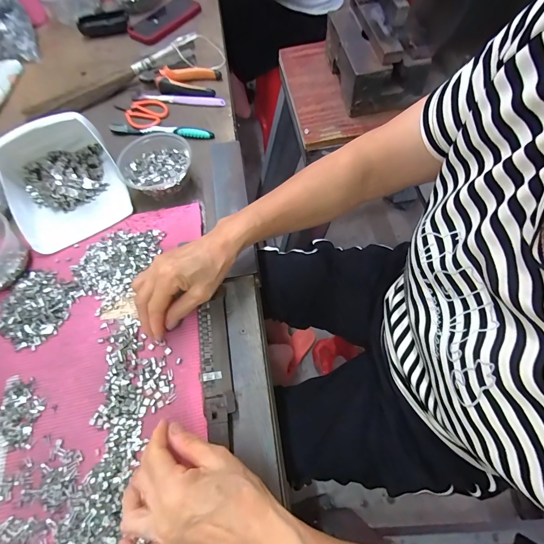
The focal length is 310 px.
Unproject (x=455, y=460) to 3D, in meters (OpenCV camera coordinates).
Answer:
(0.239, 0.246, 0.397)

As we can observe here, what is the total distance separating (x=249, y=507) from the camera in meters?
0.23

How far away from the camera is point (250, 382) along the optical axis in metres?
0.35

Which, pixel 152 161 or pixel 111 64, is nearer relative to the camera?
pixel 152 161

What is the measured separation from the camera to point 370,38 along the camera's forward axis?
560 millimetres

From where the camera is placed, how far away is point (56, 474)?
1.042 ft

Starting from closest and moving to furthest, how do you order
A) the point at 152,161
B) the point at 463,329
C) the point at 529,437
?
the point at 529,437
the point at 463,329
the point at 152,161

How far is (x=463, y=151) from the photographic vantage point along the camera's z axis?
0.891 ft

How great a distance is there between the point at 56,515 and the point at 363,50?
0.77 metres

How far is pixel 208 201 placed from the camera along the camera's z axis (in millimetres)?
482

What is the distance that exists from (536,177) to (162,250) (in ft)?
1.30

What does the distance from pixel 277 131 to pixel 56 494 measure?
838mm

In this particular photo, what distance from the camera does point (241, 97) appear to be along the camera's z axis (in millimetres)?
1250

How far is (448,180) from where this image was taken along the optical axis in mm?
292

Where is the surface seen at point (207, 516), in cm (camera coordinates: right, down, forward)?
(-4.8, 18.1, 22.8)

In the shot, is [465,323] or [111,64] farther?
[111,64]

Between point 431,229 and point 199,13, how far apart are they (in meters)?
0.78

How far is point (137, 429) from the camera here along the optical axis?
331 millimetres

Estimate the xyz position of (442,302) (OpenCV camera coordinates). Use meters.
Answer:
(0.162, 0.029, 0.294)

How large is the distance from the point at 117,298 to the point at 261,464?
263 mm

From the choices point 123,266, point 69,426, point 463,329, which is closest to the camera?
point 463,329

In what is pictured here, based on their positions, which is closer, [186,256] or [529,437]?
[529,437]

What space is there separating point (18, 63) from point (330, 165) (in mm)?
741
